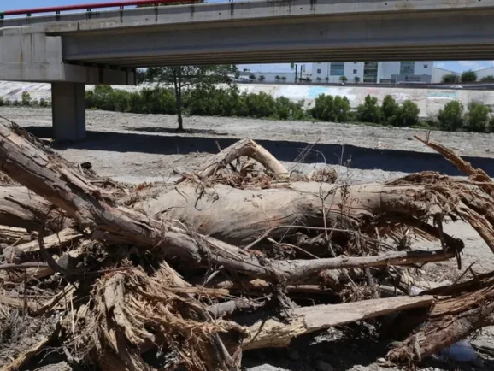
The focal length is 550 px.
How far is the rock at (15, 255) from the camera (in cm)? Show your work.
Edges: (3, 254), (25, 254)
Real size ≈ 17.8 cm
Size in pixels = 25 - 3 = 22 px
Depth = focal length × real size / size in pixels = 550 × 17.8 / 22 = 445.0 cm
